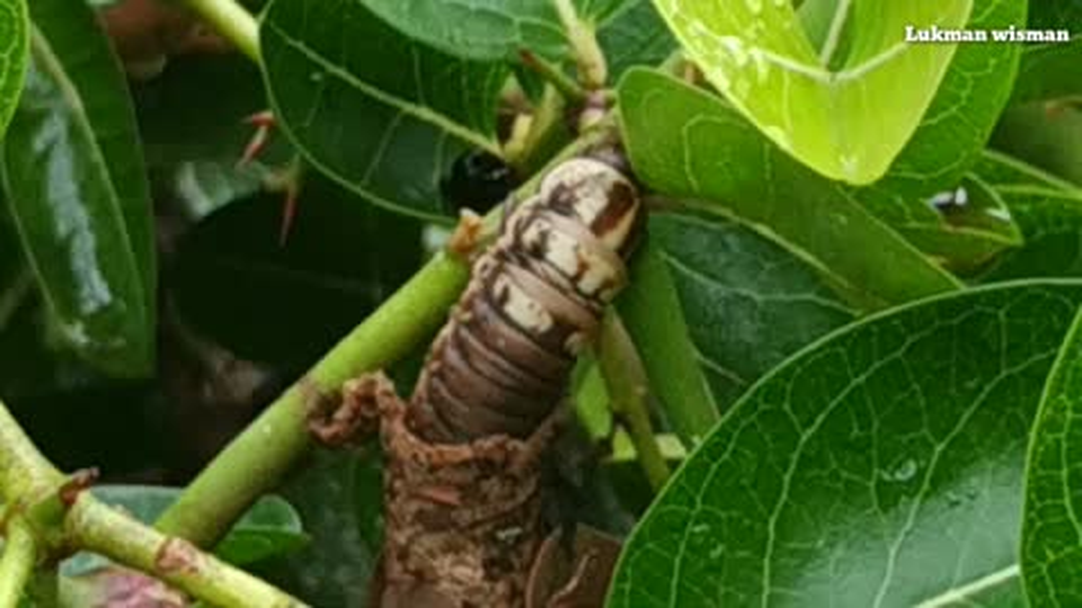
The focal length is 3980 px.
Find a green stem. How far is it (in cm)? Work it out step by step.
Position in the image: (323, 379)
Edge pixels: (165, 532), (612, 127)
Span in pixels = √((612 - 165)² + (532 - 127)²) = 603 px
Real span ≈ 4.1 cm
Distance = focal length × real span / span in pixels = 3980 × 4.1 / 603 = 27.1 cm
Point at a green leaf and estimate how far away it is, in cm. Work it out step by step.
Position in the image: (765, 192)
Edge pixels: (621, 97), (941, 291)
Span in pixels = √((941 - 621)² + (291 - 97)²) = 374 px
Real span ≈ 2.4 cm
Distance = focal length × real span / span in pixels = 3980 × 2.4 / 374 = 25.5 cm
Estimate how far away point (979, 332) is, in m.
0.24
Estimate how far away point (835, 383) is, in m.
0.24
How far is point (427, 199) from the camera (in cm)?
29.9
